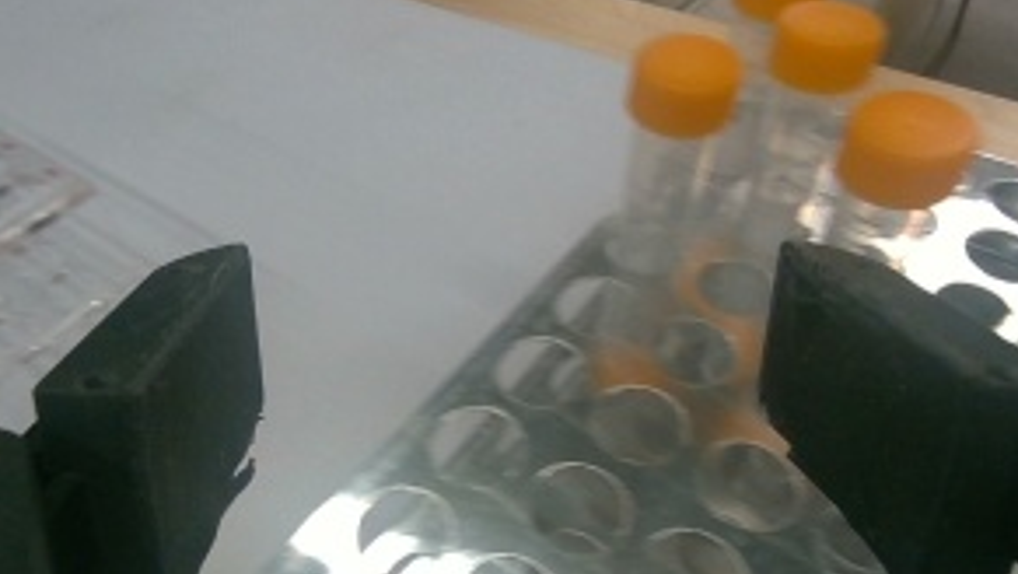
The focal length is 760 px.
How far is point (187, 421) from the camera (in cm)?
8.0
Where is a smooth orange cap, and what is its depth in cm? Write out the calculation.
Location: (687, 64)
Opposite edges: (635, 77), (731, 94)
Apparent span = √((731 - 635)² + (94 - 77)²) = 97 px
Real span ≈ 1.8 cm
Distance = focal length × real span / apparent span = 760 × 1.8 / 97 = 14.1 cm
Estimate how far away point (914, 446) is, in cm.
7.7
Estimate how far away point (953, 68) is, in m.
1.58
